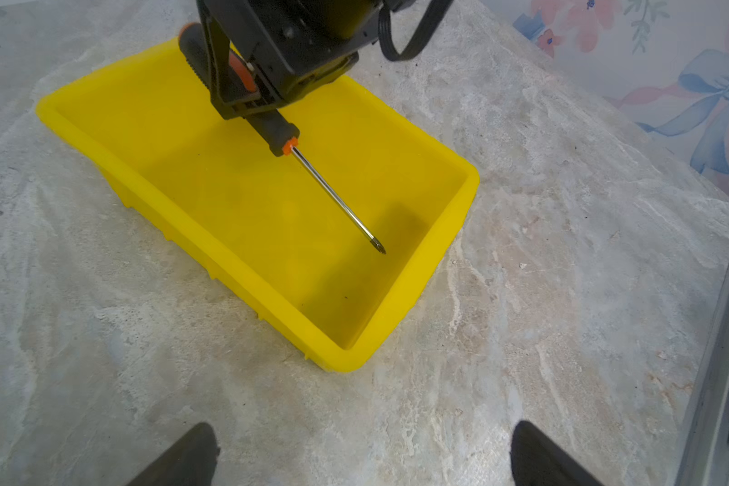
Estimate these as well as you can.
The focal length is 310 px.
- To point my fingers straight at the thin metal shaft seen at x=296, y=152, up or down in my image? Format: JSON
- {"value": "up"}
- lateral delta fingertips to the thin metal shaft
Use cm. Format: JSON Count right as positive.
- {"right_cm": -4.7}
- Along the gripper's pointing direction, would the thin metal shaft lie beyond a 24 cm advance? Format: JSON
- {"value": false}
